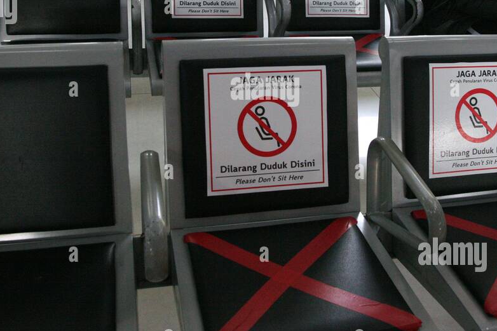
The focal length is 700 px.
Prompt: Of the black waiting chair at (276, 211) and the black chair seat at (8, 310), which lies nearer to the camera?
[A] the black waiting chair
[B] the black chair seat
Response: [B] the black chair seat

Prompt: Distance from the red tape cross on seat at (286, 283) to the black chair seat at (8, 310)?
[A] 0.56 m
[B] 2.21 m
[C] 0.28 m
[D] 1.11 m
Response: [A] 0.56 m

